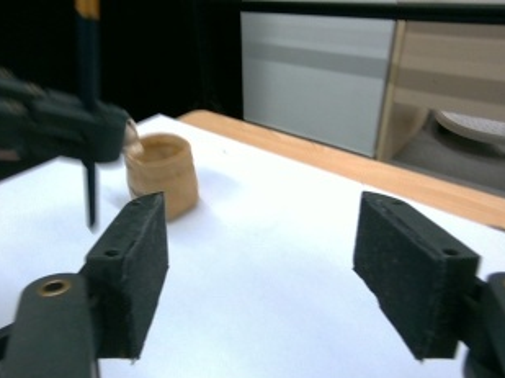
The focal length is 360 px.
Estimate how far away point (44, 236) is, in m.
0.397
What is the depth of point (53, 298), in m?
0.068
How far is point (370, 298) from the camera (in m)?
0.295
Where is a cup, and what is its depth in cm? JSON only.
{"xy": [160, 172], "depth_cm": 36.2}
